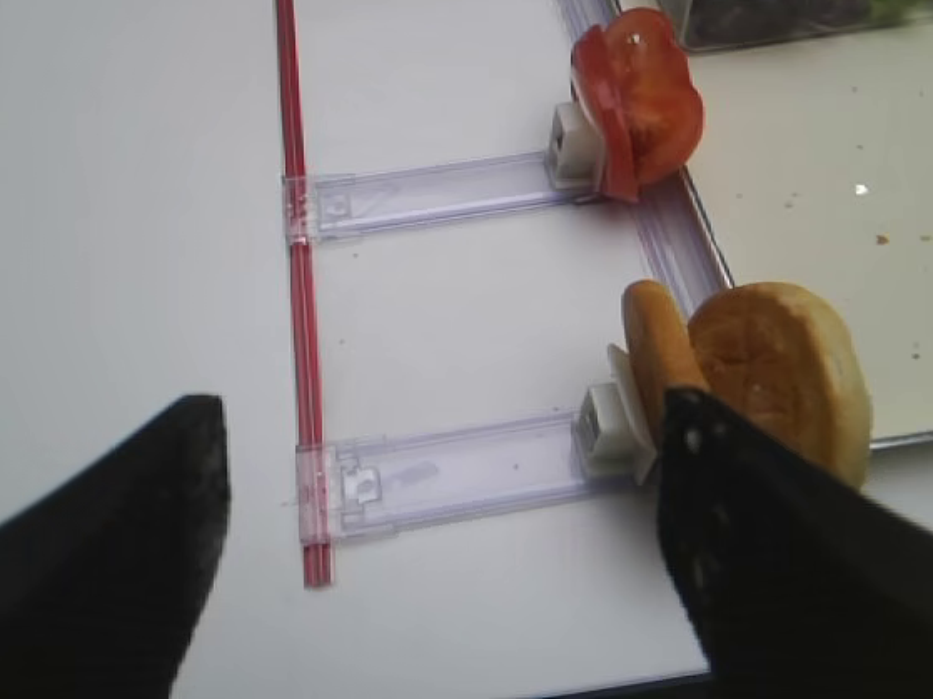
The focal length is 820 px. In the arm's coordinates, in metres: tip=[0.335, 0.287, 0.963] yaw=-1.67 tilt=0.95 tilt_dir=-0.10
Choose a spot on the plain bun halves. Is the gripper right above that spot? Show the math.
Plain bun halves: at (770, 382)
Where the gripper would land: (443, 653)
Error right in the image ~ 0.113 m
Error up in the image ~ 0.075 m
Image right, in the arm's axes = (cos(yaw), sin(yaw)) = (cos(-1.67), sin(-1.67)) = (-0.099, -0.995)
Image up, in the arm's axes = (-sin(yaw), cos(yaw)) = (0.995, -0.099)
Move = error right * image right + error up * image up = 0.113 * (-0.099, -0.995) + 0.075 * (0.995, -0.099) = (0.063, -0.120) m
Target = tip + move = (0.335, 0.287) + (0.063, -0.120) = (0.398, 0.167) m
Length of the move = sqrt(0.063**2 + (-0.120)**2) = 0.136 m
Lined up (within 0.02 m)? 0.136 >= 0.02, so no
